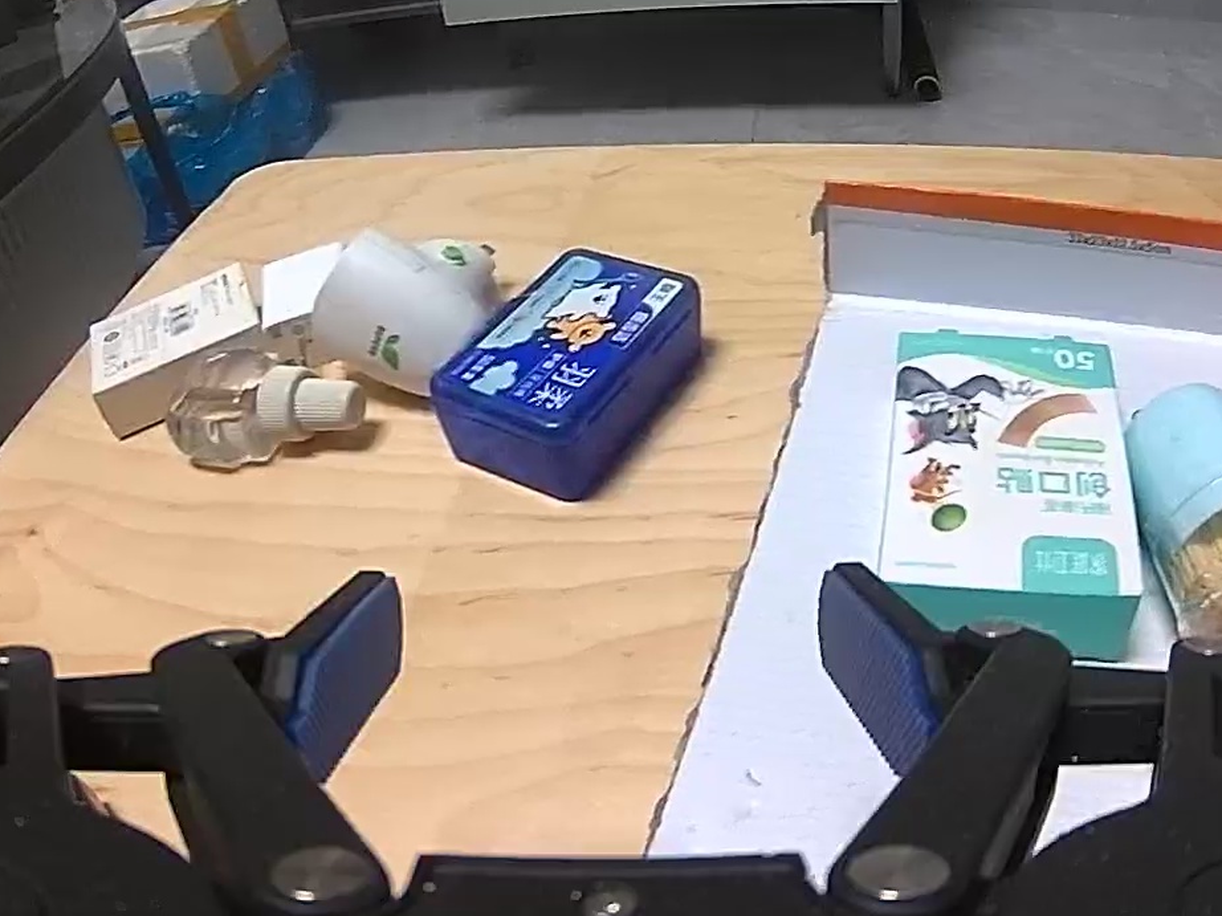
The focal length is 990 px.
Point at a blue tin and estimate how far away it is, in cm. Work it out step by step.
Location: (585, 357)
Endpoints: (485, 468), (648, 266)
Span in pixels = √((648 − 485)² + (468 − 266)²) = 260 px
Physical span ≈ 9.0 cm
Distance from the camera = focal length × physical span / span in pixels = 990 × 9.0 / 260 = 34.3 cm
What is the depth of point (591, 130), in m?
1.34
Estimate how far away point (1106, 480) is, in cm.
23.8
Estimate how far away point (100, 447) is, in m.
0.36
